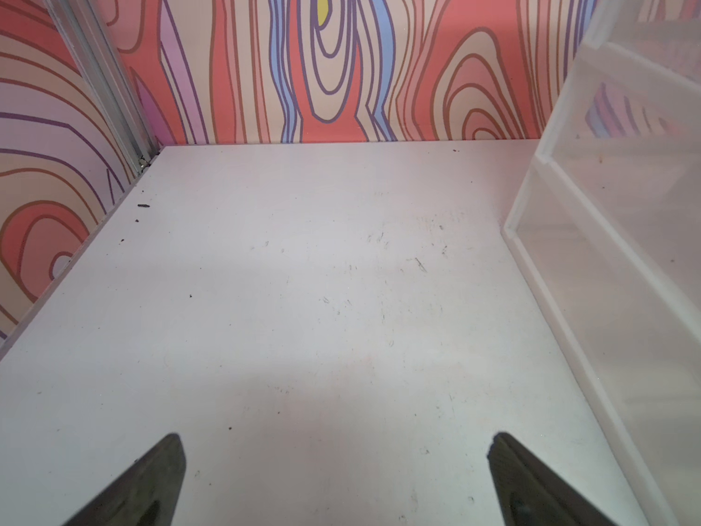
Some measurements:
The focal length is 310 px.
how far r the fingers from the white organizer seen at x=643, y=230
178 mm.
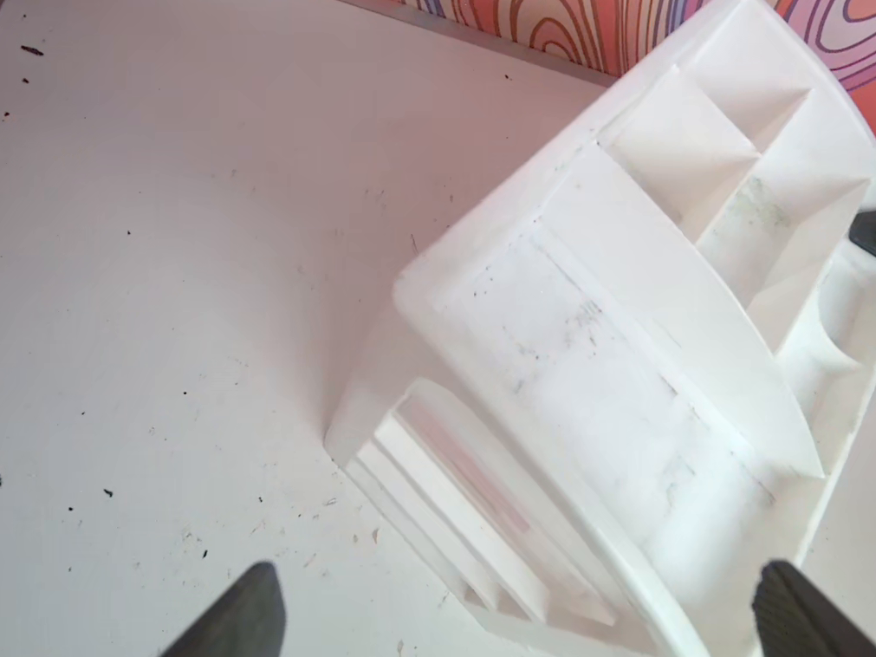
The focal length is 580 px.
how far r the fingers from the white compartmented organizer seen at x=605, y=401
117 mm.
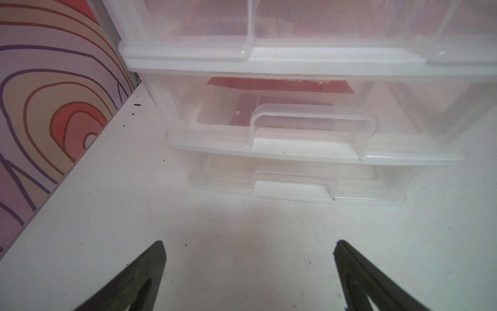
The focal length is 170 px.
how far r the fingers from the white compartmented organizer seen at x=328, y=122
96 mm.
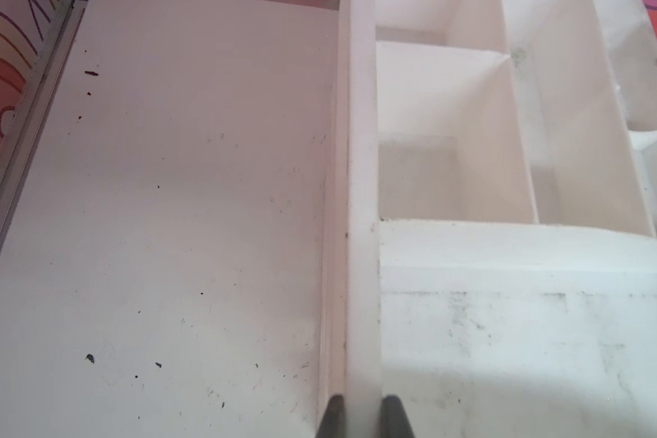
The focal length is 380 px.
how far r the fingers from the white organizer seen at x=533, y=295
103 mm.
